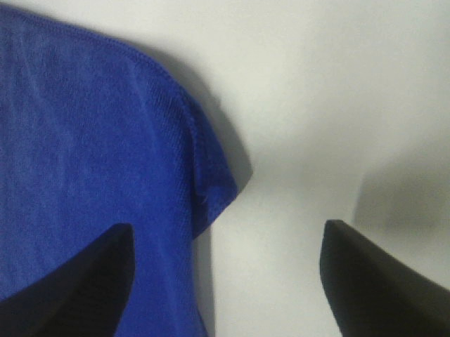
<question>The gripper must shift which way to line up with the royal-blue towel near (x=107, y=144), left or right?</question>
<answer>Left.</answer>
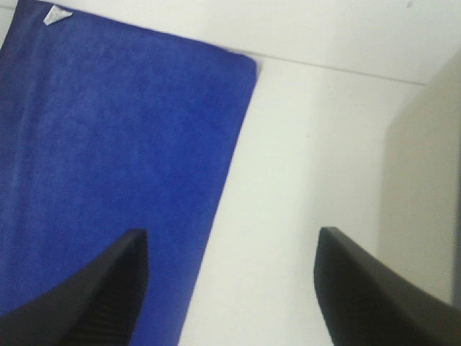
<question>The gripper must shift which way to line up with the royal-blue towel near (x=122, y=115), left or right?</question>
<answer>Left.</answer>
